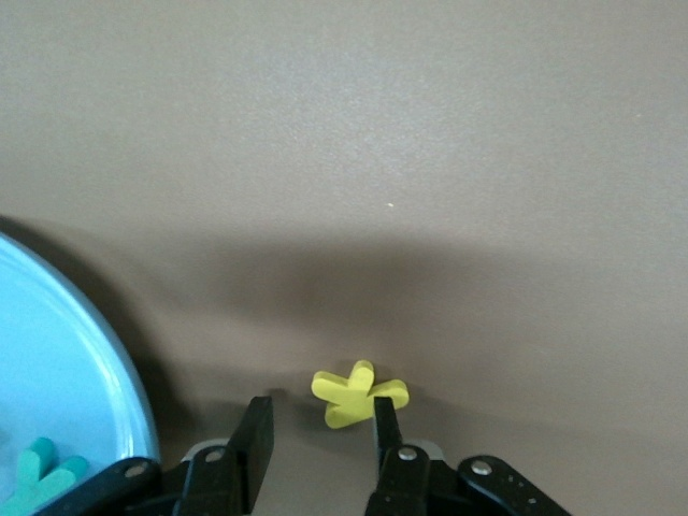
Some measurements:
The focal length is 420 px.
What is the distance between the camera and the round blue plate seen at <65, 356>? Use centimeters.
16.1cm
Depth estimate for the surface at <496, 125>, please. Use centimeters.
14.8cm
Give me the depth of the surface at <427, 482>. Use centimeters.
10.4cm
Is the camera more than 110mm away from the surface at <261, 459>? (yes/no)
Yes
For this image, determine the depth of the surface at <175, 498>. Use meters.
0.103m
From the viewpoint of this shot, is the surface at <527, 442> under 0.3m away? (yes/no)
Yes
